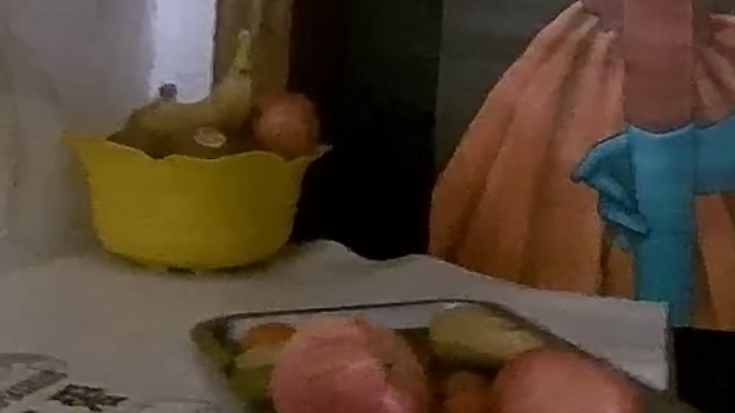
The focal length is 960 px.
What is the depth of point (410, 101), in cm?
109.7
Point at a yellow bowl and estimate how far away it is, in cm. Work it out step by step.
Location: (177, 210)
Edges: (89, 198), (293, 216)
Span in the image = sqrt((293 - 89)^2 + (216 - 198)^2) = 205 px
Actual span: about 16.7 cm
Depth = focal length * actual span / span in the image = 960 * 16.7 / 205 = 78.2 cm
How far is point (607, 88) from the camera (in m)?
1.046
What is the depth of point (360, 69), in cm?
110.6
